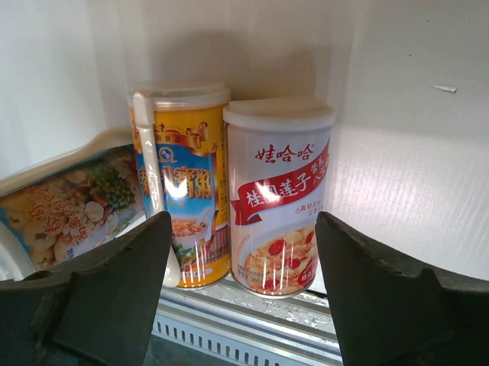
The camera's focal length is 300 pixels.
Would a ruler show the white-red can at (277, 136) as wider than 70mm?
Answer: no
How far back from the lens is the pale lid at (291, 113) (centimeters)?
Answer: 15.7cm
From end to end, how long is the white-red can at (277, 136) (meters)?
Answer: 0.127m
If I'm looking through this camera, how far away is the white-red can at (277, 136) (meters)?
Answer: 0.154m
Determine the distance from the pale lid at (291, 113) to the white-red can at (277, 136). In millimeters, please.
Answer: 15mm
